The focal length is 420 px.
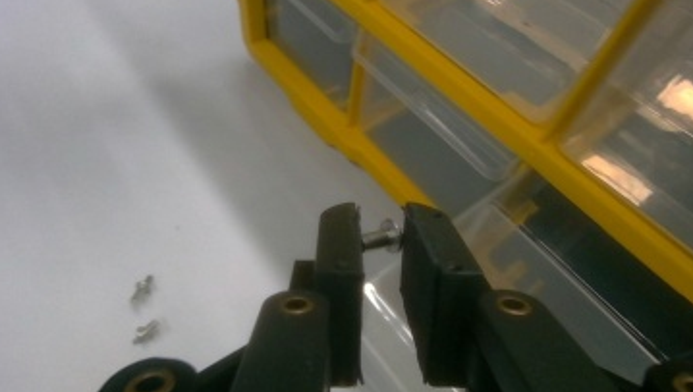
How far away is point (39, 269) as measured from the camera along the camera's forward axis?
0.248 meters

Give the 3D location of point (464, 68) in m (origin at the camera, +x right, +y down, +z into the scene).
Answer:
(0.056, -0.061, 0.202)

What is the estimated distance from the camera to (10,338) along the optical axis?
224mm

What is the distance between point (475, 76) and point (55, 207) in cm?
27.1

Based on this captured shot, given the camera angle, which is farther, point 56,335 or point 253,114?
point 253,114

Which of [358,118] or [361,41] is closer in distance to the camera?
[361,41]

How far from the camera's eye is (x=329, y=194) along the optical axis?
0.300m

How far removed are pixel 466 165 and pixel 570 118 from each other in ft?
0.232

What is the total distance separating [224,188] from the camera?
29.4 centimetres

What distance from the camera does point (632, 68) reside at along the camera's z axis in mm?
150

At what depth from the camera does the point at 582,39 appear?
15.6 cm

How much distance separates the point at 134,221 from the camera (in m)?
0.272

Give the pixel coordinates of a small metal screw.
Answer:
(379,234)

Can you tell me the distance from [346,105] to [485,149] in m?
0.128

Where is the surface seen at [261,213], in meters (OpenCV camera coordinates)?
(-0.058, 0.012, 0.286)

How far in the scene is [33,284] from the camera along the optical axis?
242 millimetres

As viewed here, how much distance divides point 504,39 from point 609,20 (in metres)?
0.040

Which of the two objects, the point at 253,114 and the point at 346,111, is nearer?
the point at 346,111
